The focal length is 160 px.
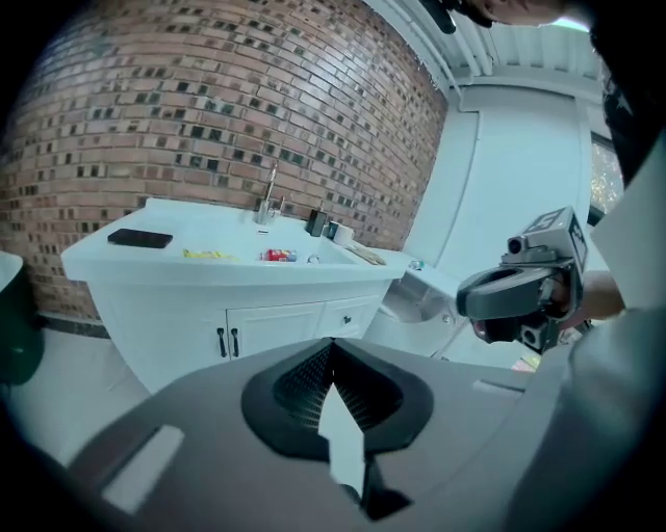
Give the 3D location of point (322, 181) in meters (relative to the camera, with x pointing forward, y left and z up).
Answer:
(0.789, 0.063, 0.449)

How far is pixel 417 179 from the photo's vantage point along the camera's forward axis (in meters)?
1.210

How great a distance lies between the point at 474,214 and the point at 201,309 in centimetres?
169.4

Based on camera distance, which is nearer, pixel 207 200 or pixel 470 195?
pixel 207 200

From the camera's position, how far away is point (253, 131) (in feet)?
1.652

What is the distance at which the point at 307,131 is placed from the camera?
24.36 inches

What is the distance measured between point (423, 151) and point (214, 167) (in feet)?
4.982

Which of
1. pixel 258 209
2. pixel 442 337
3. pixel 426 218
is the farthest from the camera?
pixel 426 218

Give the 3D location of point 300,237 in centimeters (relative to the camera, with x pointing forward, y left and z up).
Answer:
(73.2, 15.9, 12.8)

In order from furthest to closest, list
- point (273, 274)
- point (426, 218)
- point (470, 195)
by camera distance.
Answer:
point (426, 218)
point (470, 195)
point (273, 274)

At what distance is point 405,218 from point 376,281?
102.1 cm

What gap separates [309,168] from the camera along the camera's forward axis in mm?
722

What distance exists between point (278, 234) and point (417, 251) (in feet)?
4.269

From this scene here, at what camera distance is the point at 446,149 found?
111.3cm

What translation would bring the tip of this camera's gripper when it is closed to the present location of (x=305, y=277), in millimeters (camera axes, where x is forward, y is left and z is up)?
(256, 75, 21)

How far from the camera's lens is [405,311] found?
40.37 inches

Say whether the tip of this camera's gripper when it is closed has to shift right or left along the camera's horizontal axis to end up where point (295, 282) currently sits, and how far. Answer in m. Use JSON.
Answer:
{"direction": "left", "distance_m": 0.097}

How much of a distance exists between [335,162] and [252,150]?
43.3 cm

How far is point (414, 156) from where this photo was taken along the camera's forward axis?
1.070 metres

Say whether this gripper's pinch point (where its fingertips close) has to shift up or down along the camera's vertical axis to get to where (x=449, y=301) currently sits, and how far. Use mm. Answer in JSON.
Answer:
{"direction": "down", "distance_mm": 184}

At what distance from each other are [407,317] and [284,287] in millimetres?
890

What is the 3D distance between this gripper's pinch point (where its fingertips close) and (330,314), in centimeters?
46.0

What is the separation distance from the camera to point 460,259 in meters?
1.108

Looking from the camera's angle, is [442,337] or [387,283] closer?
[387,283]

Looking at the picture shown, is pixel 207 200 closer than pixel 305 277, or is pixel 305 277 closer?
pixel 305 277

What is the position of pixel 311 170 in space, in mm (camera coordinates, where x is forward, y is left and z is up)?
(731, 113, 478)

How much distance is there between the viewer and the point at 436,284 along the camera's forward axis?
0.788m
